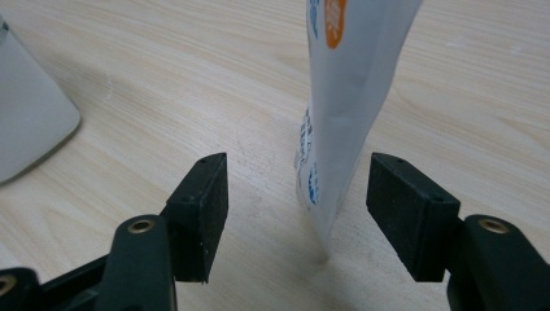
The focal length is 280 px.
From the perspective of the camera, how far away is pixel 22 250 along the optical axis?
139mm

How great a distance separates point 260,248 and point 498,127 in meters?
0.16

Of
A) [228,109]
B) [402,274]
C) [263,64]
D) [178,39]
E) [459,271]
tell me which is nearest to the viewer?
[459,271]

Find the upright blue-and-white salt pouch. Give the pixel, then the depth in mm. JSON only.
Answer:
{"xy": [344, 97], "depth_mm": 58}

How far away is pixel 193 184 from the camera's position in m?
0.08

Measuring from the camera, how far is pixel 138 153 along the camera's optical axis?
172 mm

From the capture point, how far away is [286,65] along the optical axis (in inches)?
8.46

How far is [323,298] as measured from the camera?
4.86 inches

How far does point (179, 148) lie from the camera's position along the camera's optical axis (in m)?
0.17

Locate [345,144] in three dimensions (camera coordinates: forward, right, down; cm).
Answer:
(6.9, 1.7, -0.3)

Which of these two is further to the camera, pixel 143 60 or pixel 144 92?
pixel 143 60

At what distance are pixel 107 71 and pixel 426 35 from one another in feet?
0.85

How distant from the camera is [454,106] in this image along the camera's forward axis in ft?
0.60

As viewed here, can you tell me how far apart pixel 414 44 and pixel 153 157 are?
213 mm

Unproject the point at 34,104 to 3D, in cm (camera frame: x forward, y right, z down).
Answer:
(15.4, -13.2, -2.8)

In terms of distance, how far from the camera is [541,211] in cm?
14.0

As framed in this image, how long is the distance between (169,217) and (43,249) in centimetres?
11.8

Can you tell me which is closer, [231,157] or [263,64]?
[231,157]
